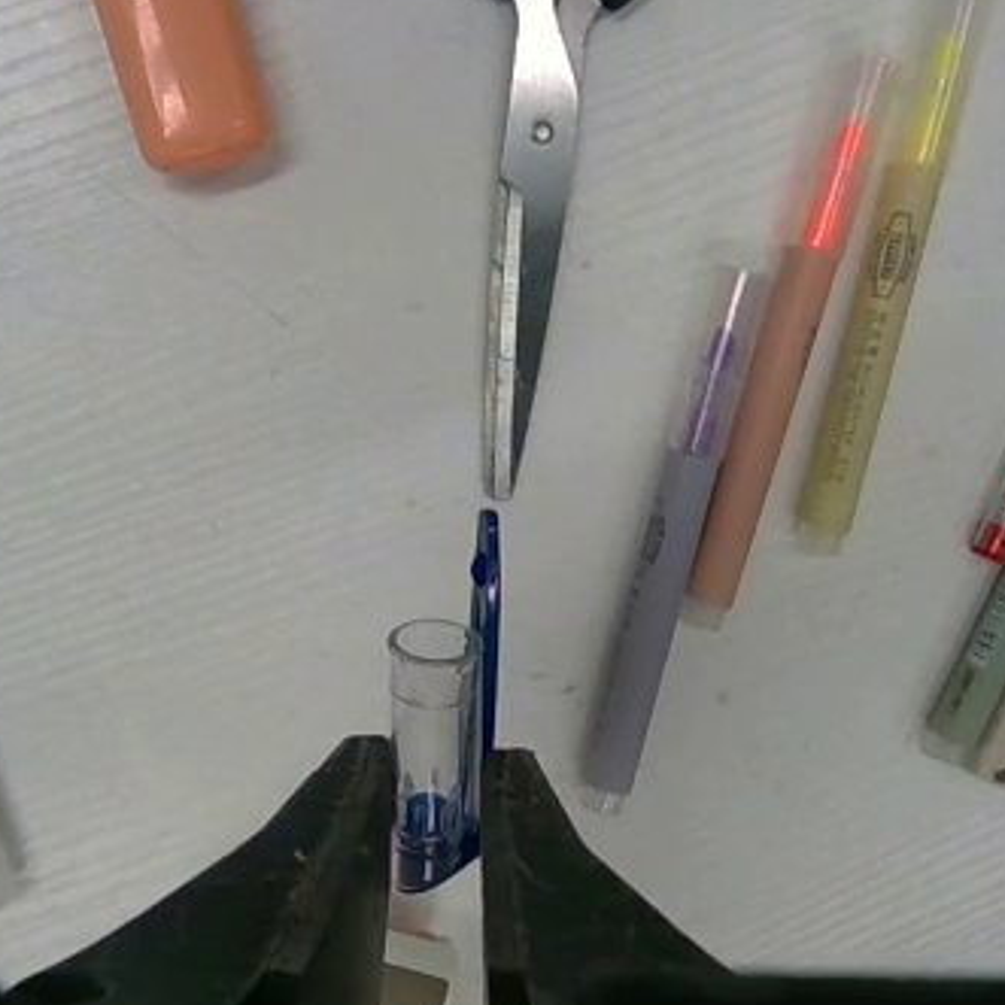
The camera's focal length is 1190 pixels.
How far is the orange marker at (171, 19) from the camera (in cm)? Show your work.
True span ≈ 2.3 cm
Endpoints: (108, 37), (237, 1)
Apparent span = √((237 − 108)² + (37 − 1)²) = 134 px
Distance from the camera = focal length × true span / apparent span = 1190 × 2.3 / 134 = 20.4 cm
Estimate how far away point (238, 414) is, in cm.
23.4
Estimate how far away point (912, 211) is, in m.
0.238
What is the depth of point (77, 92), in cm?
21.4
